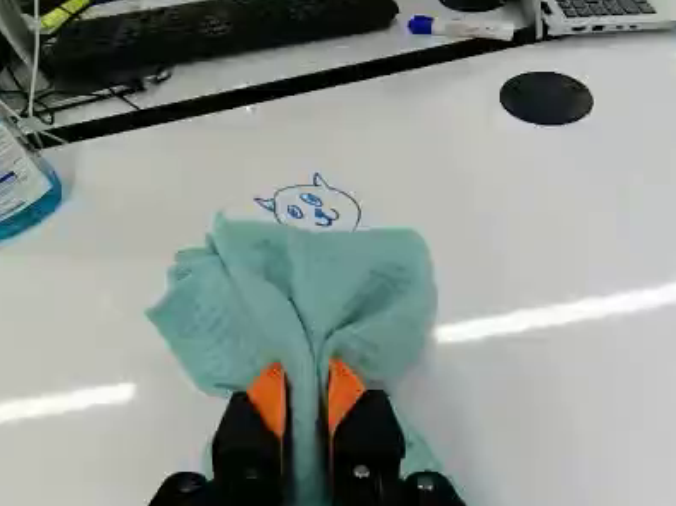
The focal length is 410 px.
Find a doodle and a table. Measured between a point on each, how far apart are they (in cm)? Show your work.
Doodle: pixel (315, 207), depth: about 38.8 cm
Table: pixel (630, 448), depth: about 25.8 cm
Difference in the image plane: about 27.0 cm
Depth difference = 38.8 - 25.8 = 13.0 cm
Distance = sqrt(difference in the image plane^2 + depth difference^2) = sqrt(27.0^2 + 13.0^2) = 30.0 cm
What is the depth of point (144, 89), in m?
0.50
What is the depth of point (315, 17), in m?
0.49
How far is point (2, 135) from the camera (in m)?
0.36
